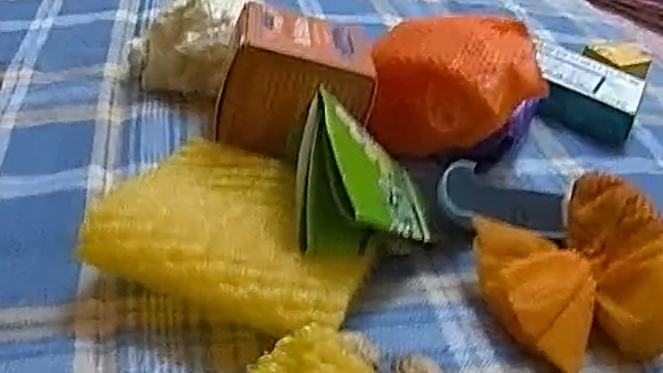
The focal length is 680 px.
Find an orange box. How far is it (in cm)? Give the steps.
Position in the image: (285, 54)
Opposite edges: (228, 70), (370, 105)
Apparent size = √((370 − 228)² + (105 − 70)²) = 146 px
Actual size ≈ 5.0 cm
Distance from the camera = focal length × actual size ÷ apparent size = 680 × 5.0 ÷ 146 = 23.3 cm
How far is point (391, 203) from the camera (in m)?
0.202
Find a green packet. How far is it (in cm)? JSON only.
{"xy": [353, 195], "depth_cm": 17.8}
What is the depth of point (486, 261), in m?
0.203
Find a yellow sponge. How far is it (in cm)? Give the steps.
Position in the image: (200, 229)
Opposite edges: (119, 184), (357, 288)
Apparent size = √((357 − 119)² + (288 − 184)²) = 260 px
Actual size ≈ 7.5 cm
Distance from the camera = focal length × actual size ÷ apparent size = 680 × 7.5 ÷ 260 = 19.6 cm
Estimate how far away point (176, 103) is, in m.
0.277
